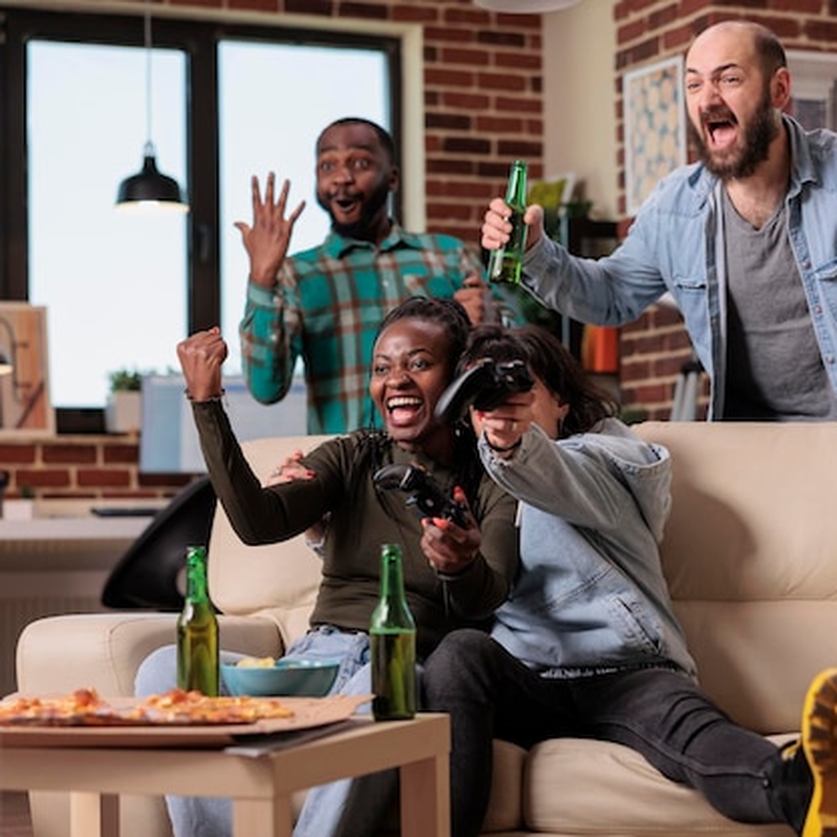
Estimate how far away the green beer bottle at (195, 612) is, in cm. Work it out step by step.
Edge pixels: (198, 545), (198, 693)
Physical size: about 18.3 cm
Size in the image = 693 - 545 = 148 px
Focal length: about 1910 px
Distance from the camera = focal length * physical size / size in the image = 1910 * 18.3 / 148 = 236.2 cm
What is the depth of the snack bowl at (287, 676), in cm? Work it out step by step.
Edge pixels: (220, 678), (336, 678)
Physical size: about 14.2 cm
Size in the image = 336 - 220 = 116 px
Distance from the camera = focal length * physical size / size in the image = 1910 * 14.2 / 116 = 233.8 cm
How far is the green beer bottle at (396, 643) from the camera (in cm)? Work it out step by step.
Edge pixels: (390, 544), (395, 720)
Physical size: about 20.0 cm
Size in the image = sqrt((395 - 390)^2 + (720 - 544)^2) = 176 px
Distance from the camera = focal length * physical size / size in the image = 1910 * 20.0 / 176 = 217.0 cm
